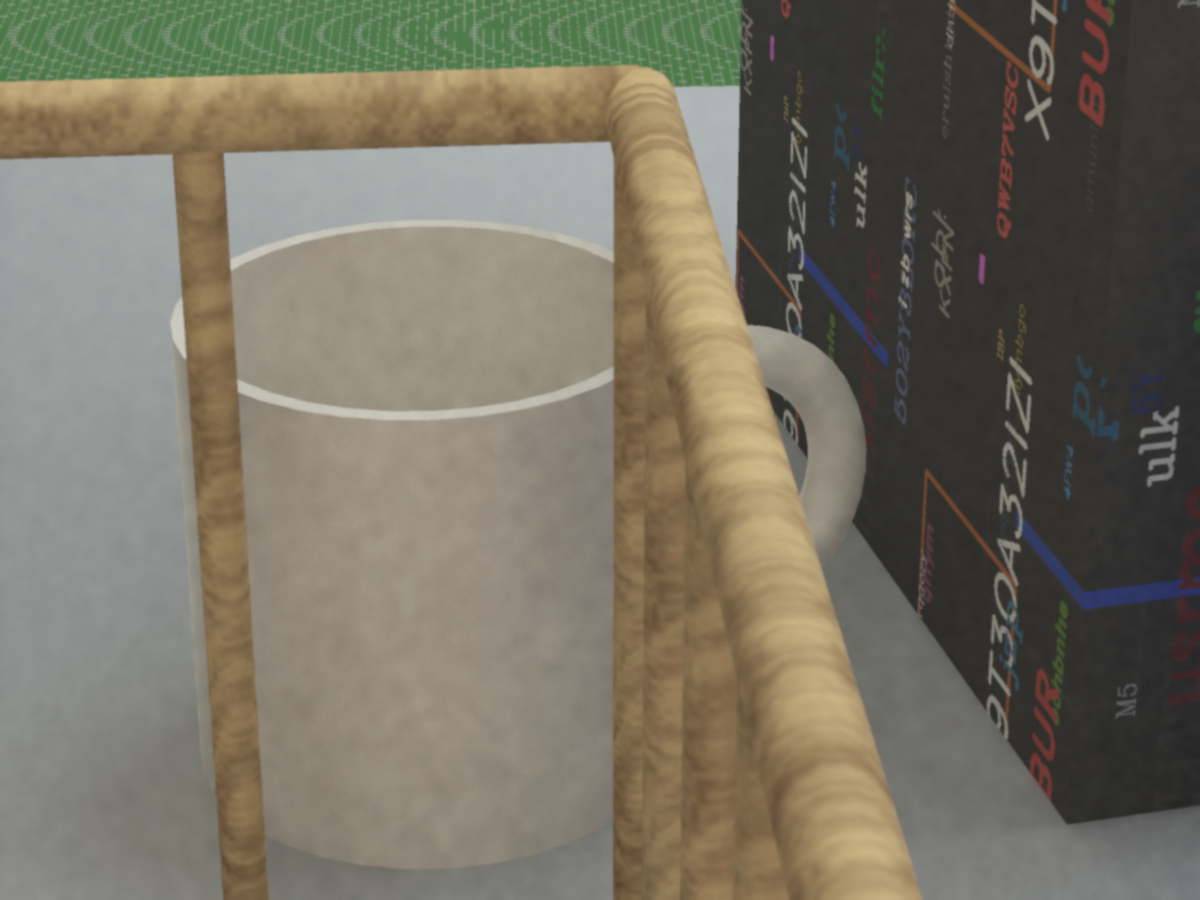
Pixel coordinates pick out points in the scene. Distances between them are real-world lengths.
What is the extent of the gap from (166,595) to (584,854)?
117mm

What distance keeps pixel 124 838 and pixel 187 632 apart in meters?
0.068

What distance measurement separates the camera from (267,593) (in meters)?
0.466

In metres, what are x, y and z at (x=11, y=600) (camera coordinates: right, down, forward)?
(-0.110, 0.028, 0.559)

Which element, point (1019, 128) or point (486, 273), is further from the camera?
point (486, 273)

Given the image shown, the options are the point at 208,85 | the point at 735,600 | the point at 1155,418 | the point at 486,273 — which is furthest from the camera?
the point at 486,273

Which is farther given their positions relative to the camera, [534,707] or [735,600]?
[534,707]

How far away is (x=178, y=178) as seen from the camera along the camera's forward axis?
389mm

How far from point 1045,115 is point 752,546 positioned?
21.1 centimetres

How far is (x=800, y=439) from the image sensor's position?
24.17 inches

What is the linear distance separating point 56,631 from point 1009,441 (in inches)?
7.06

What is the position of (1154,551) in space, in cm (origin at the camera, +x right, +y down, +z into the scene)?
(8.7, 1.6, 47.0)

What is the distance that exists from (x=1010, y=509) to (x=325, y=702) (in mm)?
119

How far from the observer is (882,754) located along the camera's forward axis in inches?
20.09

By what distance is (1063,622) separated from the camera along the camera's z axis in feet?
1.577

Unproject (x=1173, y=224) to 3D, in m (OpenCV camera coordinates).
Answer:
(0.086, -0.034, 0.446)

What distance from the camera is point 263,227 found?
72.7 cm

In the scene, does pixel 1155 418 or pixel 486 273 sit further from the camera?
pixel 486 273

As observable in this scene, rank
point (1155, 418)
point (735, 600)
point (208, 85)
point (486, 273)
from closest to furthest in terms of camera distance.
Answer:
point (735, 600)
point (208, 85)
point (1155, 418)
point (486, 273)

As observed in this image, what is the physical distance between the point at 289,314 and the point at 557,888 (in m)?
0.110

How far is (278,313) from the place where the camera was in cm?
50.9

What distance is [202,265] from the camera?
393 millimetres

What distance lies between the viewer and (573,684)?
1.554 ft
